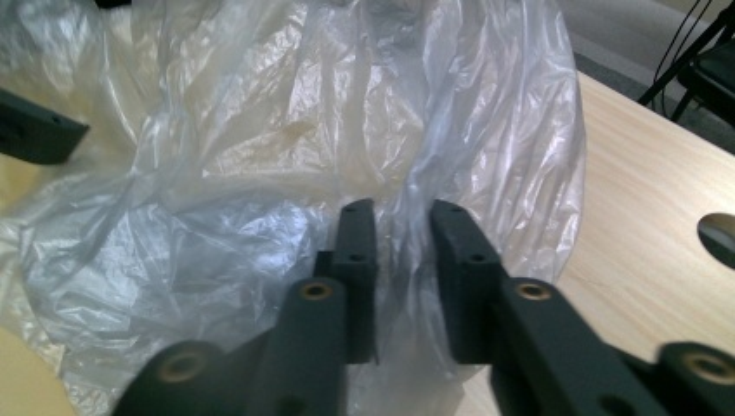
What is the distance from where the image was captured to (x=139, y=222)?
0.141 metres

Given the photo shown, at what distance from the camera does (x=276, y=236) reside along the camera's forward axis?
0.449 feet

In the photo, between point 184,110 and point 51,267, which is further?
point 184,110

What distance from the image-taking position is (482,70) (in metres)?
0.165

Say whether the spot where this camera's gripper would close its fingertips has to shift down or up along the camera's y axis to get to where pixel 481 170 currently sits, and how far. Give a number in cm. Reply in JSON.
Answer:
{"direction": "up", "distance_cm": 2.1}

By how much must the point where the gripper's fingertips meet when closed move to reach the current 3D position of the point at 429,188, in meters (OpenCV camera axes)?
(0.013, -0.013, 0.022)

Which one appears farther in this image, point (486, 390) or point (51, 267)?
point (486, 390)

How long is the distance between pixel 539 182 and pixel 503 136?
2.4cm

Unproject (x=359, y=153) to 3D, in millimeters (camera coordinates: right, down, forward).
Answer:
(-3, -23, 160)

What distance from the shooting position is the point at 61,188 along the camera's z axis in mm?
147

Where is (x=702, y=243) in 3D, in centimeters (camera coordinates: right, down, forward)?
(24.6, 2.6, 27.4)

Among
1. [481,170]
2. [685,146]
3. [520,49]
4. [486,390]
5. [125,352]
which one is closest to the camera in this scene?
[125,352]

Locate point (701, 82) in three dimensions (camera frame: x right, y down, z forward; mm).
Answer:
(748, -280, 838)

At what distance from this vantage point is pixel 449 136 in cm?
15.2

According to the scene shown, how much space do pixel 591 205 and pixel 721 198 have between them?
10.4cm

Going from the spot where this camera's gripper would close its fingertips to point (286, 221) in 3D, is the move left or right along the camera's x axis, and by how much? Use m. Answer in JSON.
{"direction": "left", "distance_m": 0.039}

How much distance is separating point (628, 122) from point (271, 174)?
13.06 inches

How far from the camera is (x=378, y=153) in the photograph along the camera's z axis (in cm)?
15.8

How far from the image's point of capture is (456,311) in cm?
7.9

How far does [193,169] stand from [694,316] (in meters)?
0.317

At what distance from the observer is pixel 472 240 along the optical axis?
8.4 centimetres

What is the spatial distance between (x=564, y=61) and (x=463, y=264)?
0.138m

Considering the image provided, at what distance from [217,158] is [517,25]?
5.85 inches

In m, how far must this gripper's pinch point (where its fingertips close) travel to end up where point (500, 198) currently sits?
0.049

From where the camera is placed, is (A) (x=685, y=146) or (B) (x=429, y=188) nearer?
(B) (x=429, y=188)

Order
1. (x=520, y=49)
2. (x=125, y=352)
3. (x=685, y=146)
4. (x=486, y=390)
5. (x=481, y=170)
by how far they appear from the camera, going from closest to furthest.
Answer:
1. (x=125, y=352)
2. (x=481, y=170)
3. (x=520, y=49)
4. (x=486, y=390)
5. (x=685, y=146)

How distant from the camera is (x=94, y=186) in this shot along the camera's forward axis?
15.4 centimetres
